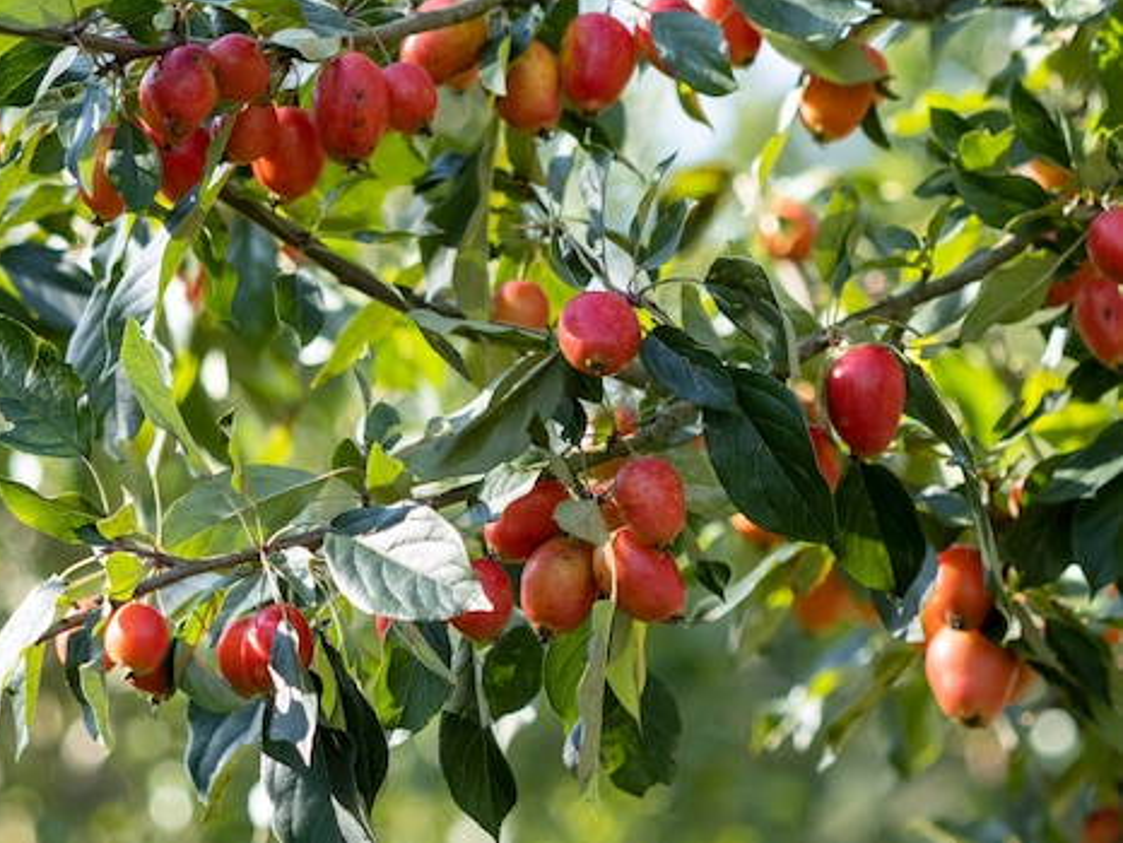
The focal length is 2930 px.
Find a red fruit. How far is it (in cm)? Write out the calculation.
Location: (866, 398)
Edges: (863, 456), (866, 345)
Apparent size = √((866 - 863)² + (456 - 345)²) = 111 px
Actual size ≈ 3.4 cm
Distance = focal length × actual size / apparent size = 2930 × 3.4 / 111 = 89.7 cm
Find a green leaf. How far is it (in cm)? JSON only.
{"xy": [22, 386], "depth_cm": 90.7}
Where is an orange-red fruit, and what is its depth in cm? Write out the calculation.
Location: (350, 107)
Edges: (348, 162), (353, 51)
Apparent size = √((353 - 348)² + (162 - 51)²) = 111 px
Actual size ≈ 3.4 cm
Distance = focal length × actual size / apparent size = 2930 × 3.4 / 111 = 89.7 cm
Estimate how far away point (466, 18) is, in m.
0.97
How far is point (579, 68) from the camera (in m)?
0.99
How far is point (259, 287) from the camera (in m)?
1.12
